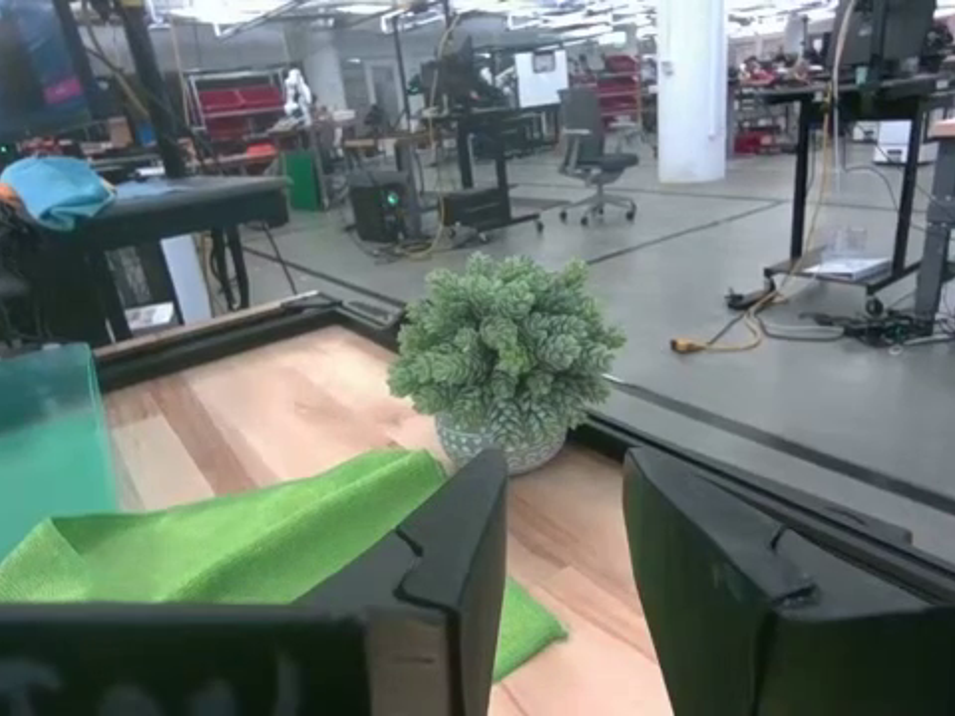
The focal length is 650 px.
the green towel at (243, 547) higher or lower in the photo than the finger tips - lower
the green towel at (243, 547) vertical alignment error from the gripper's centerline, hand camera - 6 inches down
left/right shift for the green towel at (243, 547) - 6 inches to the left
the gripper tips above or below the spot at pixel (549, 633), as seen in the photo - above
